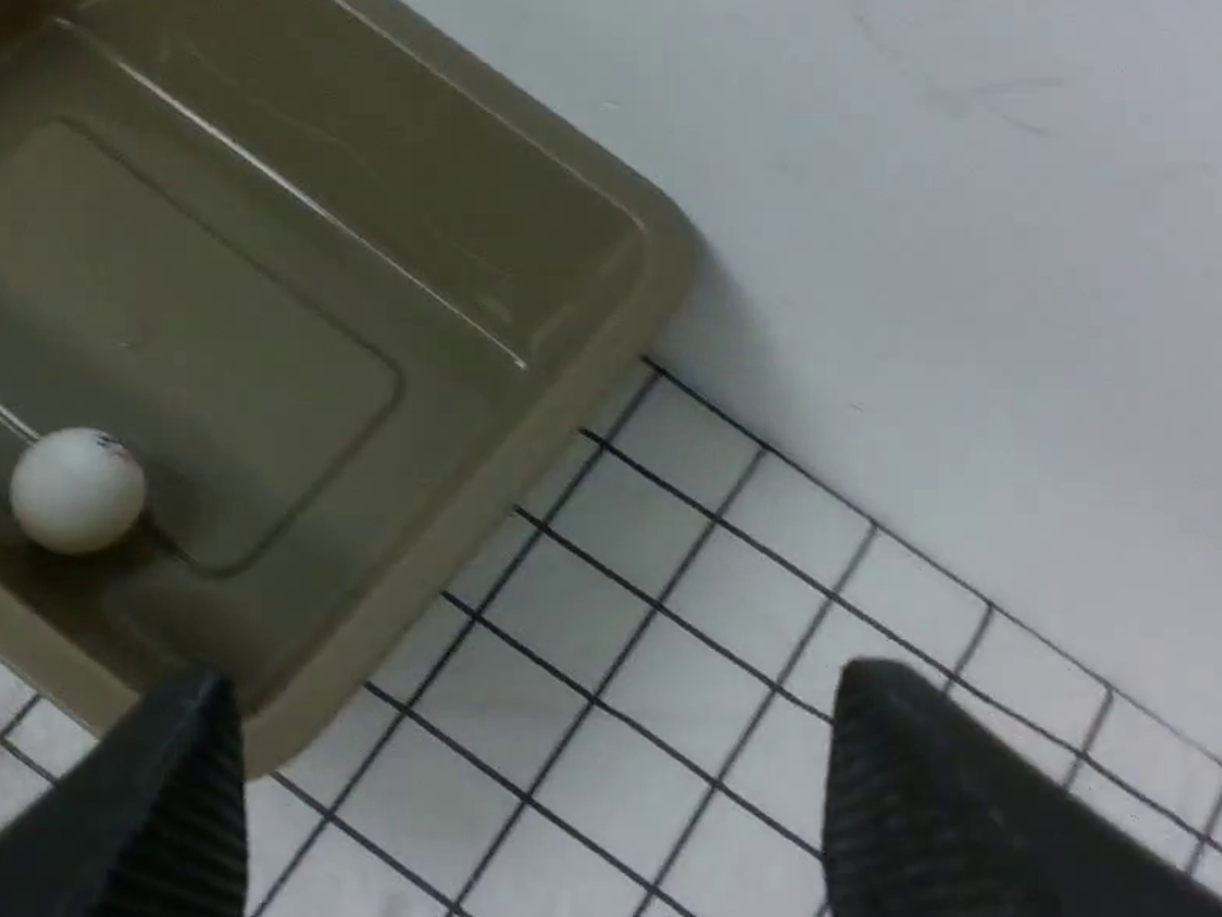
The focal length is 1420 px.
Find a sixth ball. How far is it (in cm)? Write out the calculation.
Pixel: (75, 488)
Opposite edges: (28, 538), (123, 444)
Span in pixels = √((123 - 28)² + (538 - 444)²) = 134 px
True span ≈ 4.1 cm
Distance from the camera = focal length × true span / span in pixels = 1420 × 4.1 / 134 = 43.4 cm
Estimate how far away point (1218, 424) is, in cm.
37.1
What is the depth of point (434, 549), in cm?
38.5
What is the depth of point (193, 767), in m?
0.100
